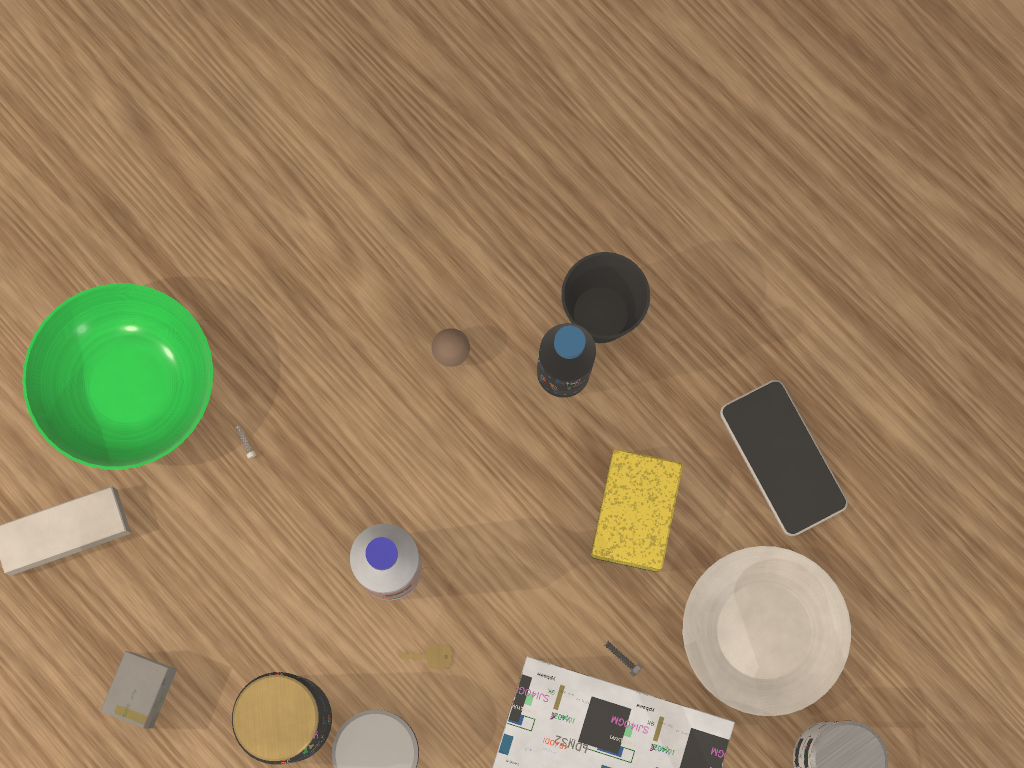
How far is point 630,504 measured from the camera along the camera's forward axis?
72.50 inches

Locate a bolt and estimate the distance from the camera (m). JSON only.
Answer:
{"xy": [624, 659], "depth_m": 1.841}

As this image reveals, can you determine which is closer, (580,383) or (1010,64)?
(580,383)

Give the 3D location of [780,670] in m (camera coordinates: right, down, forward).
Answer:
(0.271, 0.289, 1.847)

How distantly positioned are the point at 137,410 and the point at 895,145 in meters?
0.848

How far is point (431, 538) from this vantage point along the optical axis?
6.139 ft

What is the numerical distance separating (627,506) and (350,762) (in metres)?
0.373

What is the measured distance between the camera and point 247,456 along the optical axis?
1878 millimetres

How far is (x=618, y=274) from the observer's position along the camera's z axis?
187.9 centimetres

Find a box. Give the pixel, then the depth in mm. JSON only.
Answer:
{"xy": [138, 690], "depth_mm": 1787}

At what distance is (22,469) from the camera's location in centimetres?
187.8

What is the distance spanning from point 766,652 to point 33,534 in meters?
0.747

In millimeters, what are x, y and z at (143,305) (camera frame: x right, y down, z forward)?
(-379, -81, 1882)

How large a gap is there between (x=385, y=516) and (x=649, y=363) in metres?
0.317

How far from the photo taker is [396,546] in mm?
1733

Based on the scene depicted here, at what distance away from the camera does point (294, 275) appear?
6.302 feet

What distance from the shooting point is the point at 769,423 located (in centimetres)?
189.0
